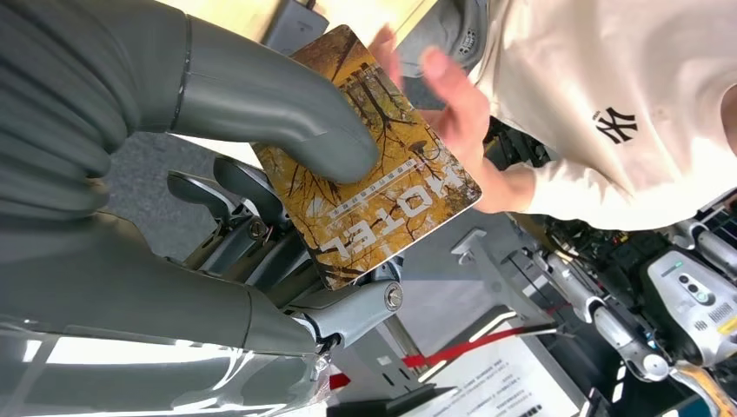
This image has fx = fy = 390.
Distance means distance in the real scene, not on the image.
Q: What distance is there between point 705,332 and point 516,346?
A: 463 cm
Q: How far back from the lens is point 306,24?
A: 39 cm
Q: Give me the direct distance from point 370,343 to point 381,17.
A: 104 cm
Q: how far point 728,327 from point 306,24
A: 179 cm
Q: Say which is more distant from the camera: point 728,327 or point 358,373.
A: point 728,327
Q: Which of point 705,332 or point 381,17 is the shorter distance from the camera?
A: point 381,17
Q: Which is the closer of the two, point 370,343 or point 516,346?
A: point 370,343
